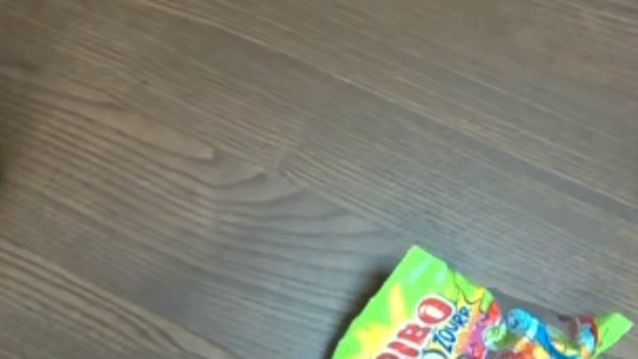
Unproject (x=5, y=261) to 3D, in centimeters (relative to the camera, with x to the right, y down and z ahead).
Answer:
(-21.5, 5.6, 44.6)

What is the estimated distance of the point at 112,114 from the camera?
0.484 meters

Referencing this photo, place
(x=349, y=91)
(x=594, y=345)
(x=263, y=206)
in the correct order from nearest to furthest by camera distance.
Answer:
(x=594, y=345)
(x=263, y=206)
(x=349, y=91)

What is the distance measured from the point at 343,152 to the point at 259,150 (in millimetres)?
60

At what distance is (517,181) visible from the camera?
0.503m

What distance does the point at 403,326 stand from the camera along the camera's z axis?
1.432ft

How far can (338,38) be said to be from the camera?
520 millimetres

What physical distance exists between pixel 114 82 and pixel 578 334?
0.358 metres

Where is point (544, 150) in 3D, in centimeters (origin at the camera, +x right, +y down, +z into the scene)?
(16.2, -2.0, 51.3)

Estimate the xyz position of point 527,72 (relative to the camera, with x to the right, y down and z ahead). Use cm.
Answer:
(15.4, -7.9, 52.9)

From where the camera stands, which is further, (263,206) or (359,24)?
(359,24)

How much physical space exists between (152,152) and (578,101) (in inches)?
12.39

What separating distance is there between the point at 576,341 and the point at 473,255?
0.088 m

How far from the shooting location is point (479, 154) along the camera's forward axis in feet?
1.661

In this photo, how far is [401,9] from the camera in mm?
533

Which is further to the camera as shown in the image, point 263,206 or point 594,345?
point 263,206

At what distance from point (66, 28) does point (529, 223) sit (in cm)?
36.5

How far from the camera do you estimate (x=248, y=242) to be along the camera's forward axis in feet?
1.540

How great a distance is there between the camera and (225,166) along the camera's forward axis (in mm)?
483

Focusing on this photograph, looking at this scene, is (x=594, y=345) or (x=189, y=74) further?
(x=189, y=74)

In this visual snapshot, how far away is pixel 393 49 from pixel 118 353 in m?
0.295

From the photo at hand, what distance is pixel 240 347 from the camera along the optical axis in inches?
17.66

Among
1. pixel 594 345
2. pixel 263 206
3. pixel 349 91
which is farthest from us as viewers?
pixel 349 91
